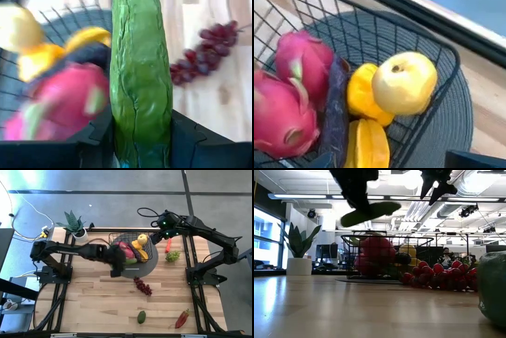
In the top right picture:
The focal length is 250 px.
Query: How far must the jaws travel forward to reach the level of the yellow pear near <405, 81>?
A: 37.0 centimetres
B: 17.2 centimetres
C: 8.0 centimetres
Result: B
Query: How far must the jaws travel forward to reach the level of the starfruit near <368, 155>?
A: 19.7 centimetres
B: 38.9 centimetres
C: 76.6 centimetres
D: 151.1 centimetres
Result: A
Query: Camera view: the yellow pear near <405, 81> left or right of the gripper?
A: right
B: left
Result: A
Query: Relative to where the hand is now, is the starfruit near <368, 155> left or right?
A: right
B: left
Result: B
